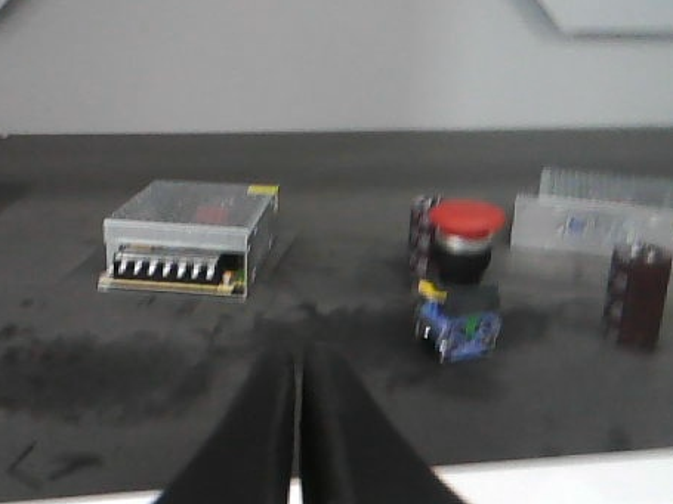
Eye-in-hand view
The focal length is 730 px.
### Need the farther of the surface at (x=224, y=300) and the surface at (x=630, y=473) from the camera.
The surface at (x=224, y=300)

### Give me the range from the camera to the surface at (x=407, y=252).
54.6 cm

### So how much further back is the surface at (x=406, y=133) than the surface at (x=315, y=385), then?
87.4 cm

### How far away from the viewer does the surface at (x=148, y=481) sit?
29.1 cm

